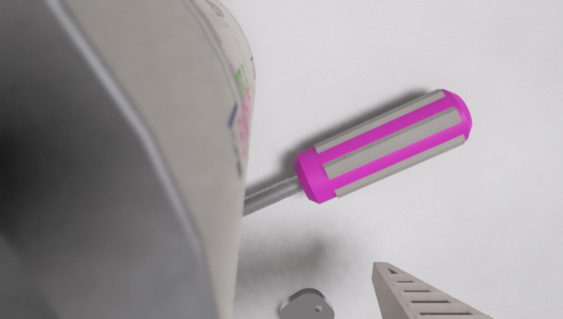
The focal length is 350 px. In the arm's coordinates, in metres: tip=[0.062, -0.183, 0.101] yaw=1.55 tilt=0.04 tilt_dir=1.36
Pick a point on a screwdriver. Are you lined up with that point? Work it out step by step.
Screwdriver: pixel (373, 150)
Where the gripper would land: (272, 226)
Error right in the image ≈ 0.033 m
Error up in the image ≈ 0.042 m
Image right, in the arm's axes = (cos(yaw), sin(yaw)) = (cos(1.55), sin(1.55)) = (0.021, 1.000)
Image up, in the arm's axes = (-sin(yaw), cos(yaw)) = (-1.000, 0.021)
Move = error right × image right + error up × image up = 0.033 × (0.021, 1.000) + 0.042 × (-1.000, 0.021) = (-0.041, 0.034) m
Goal = tip + move = (0.062, -0.183) + (-0.041, 0.034) = (0.021, -0.149) m
Length of the move = √((-0.041)² + 0.034²) = 0.053 m
Lined up (within 0.02 m)? 0.053 ≥ 0.02, so no
